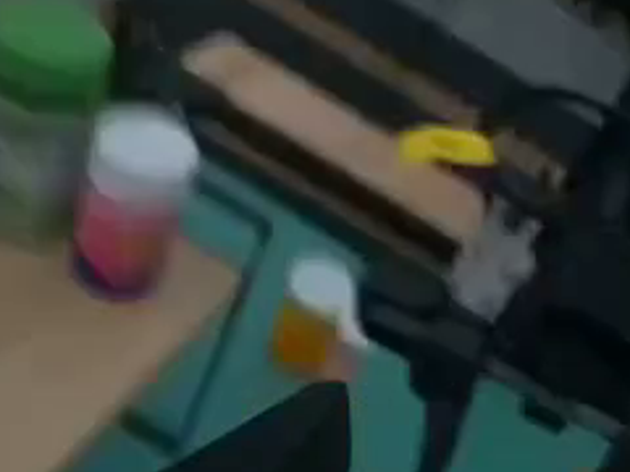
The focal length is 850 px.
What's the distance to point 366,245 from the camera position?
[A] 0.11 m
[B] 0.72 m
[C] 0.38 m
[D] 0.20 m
B
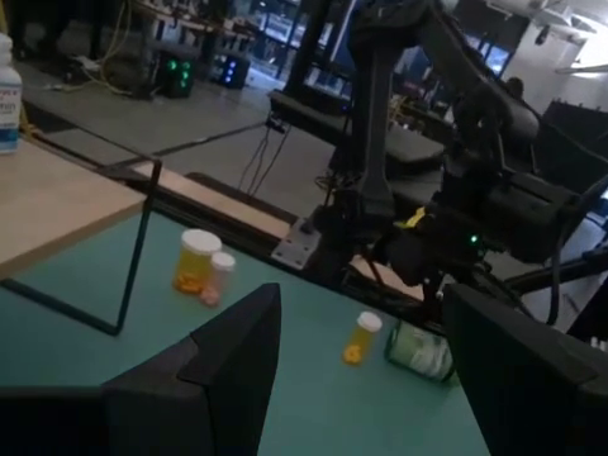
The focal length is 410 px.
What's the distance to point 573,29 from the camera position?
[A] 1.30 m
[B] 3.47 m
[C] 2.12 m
B
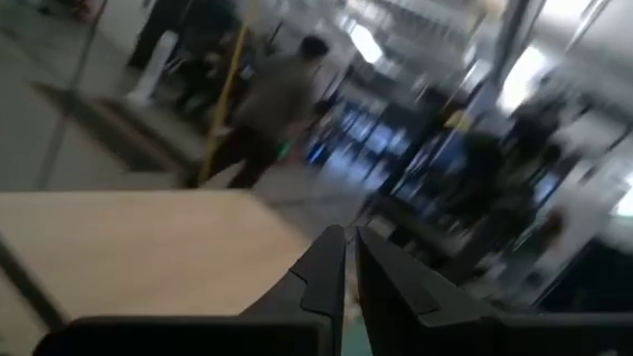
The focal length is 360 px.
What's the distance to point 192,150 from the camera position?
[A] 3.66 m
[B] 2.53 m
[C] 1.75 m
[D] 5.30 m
A
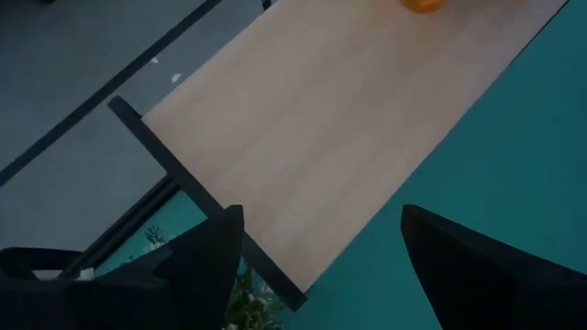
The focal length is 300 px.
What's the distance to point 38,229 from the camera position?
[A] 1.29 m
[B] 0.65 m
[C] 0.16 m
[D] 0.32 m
A
